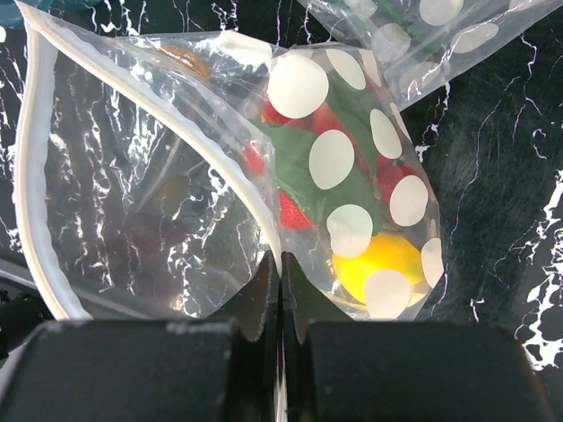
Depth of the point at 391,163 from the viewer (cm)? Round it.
The point at 391,163 is at a depth of 19 cm.

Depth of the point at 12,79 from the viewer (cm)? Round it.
The point at 12,79 is at a depth of 42 cm.

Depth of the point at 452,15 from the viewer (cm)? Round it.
The point at 452,15 is at a depth of 25 cm.

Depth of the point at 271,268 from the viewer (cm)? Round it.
The point at 271,268 is at a depth of 12 cm.

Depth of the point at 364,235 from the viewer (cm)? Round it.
The point at 364,235 is at a depth of 18 cm.

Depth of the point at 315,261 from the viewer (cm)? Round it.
The point at 315,261 is at a depth of 17 cm.

